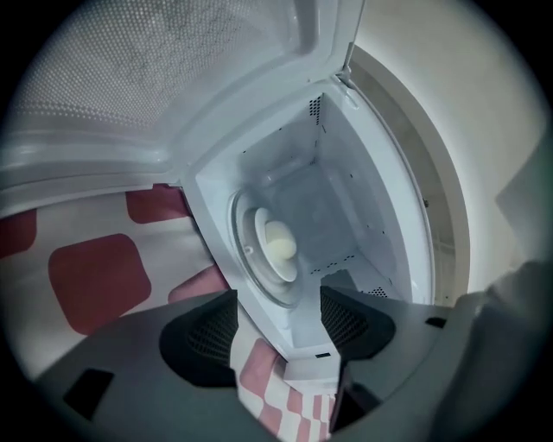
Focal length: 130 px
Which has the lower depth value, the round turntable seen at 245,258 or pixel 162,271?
Pixel 162,271.
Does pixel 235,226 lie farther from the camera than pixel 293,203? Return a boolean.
False
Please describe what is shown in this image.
A gripper with black ridged fingertips is positioned before an open white microwave containing a pale rounded item in a white dish, with a red-and-white patterned cloth beneath.
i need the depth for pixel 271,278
About 19.7 centimetres.
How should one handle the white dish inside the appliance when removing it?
Grip the rim and keep it level.
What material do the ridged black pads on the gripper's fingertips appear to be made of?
They appear to be made of rubber or a similar soft plastic.
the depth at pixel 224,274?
About 15.1 centimetres.
